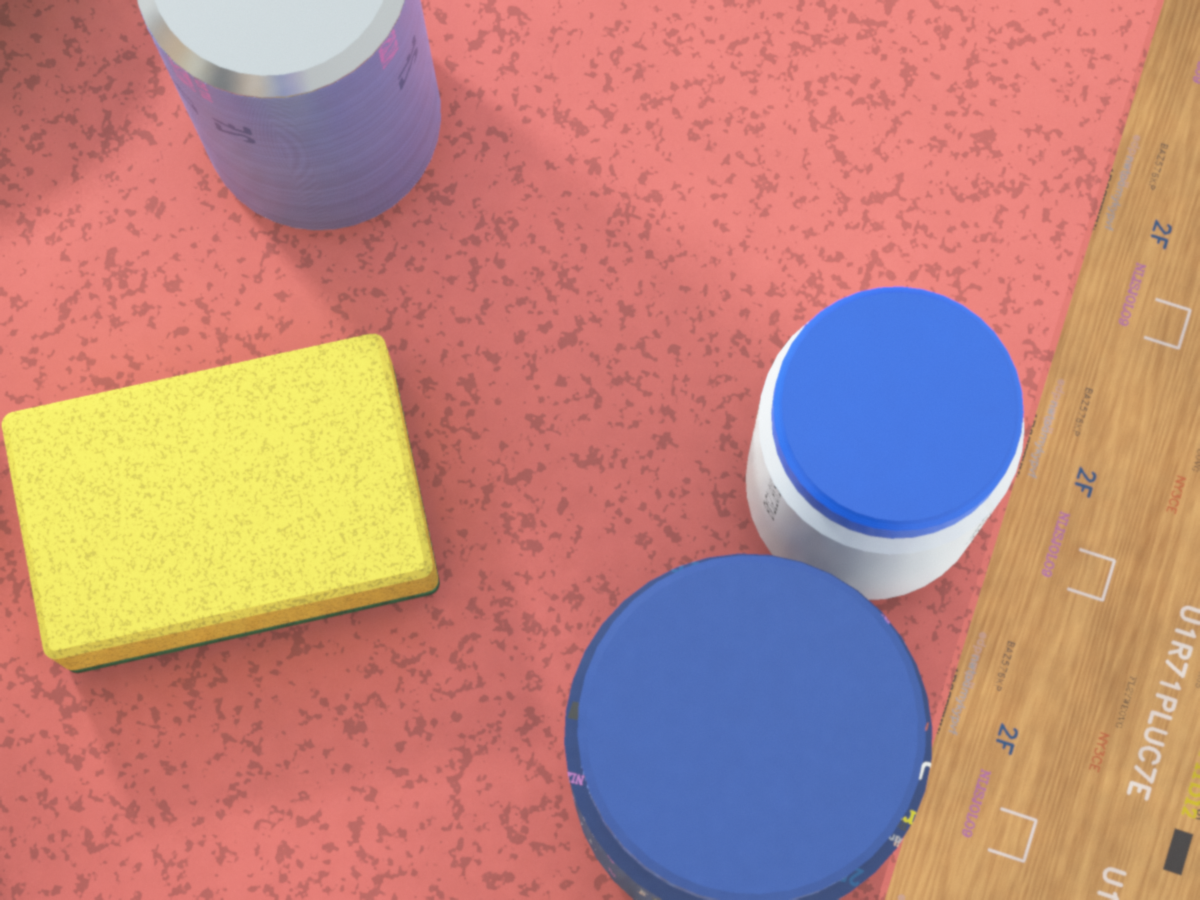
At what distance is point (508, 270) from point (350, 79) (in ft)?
0.392

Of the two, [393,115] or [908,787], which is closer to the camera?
[908,787]

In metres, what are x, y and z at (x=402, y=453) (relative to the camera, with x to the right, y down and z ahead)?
(-0.051, 0.001, 0.738)

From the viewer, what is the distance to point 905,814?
65.0 centimetres

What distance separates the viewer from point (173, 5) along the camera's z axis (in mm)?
668

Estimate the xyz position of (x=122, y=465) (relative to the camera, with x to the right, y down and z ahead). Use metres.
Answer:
(-0.124, 0.004, 0.737)

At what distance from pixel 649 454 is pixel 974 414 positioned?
0.414ft

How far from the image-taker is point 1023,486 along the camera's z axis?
1.658m

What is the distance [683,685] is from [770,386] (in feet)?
0.290

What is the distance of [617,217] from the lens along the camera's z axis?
784 mm

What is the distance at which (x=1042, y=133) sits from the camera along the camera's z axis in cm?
78.8

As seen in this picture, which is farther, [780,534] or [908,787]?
[780,534]

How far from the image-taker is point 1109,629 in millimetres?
1641

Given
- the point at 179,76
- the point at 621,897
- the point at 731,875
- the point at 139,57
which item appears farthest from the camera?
the point at 139,57

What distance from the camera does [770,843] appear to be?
63.2 cm

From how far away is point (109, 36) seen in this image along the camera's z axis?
0.796 meters

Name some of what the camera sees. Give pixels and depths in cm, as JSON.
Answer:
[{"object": "jar", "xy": [746, 735], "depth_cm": 63.7}]

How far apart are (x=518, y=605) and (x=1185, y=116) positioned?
1040mm
